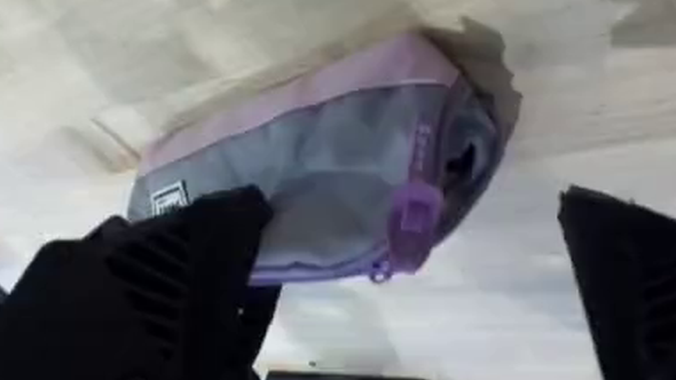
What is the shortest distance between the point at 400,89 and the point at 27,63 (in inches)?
9.88

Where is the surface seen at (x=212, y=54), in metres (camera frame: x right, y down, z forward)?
(-0.061, -0.067, 0.325)

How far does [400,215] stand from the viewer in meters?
0.23

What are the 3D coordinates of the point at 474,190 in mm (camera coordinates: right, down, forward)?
(54, 0, 255)

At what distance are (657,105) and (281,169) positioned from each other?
157 millimetres

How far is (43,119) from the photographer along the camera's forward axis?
440 millimetres

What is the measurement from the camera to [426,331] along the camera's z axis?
488mm

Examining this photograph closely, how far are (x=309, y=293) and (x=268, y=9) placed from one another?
0.895ft

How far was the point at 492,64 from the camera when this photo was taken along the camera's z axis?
0.863ft

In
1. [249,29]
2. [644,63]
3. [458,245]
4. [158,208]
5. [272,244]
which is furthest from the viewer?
[458,245]

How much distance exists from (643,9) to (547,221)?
140 millimetres

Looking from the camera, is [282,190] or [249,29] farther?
[249,29]

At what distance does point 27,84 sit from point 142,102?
0.08 metres

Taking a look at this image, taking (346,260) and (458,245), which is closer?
(346,260)

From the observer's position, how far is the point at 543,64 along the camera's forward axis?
253 mm

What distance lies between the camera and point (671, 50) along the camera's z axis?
225mm

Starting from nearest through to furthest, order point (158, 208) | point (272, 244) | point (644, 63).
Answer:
point (644, 63) < point (272, 244) < point (158, 208)

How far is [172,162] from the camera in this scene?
0.35 metres

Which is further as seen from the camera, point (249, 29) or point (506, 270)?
point (506, 270)

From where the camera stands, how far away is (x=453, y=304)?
0.44 meters

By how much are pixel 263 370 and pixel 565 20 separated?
549mm

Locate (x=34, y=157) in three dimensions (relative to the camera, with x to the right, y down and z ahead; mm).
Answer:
(-214, -24, 488)

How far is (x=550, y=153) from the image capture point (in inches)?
11.45
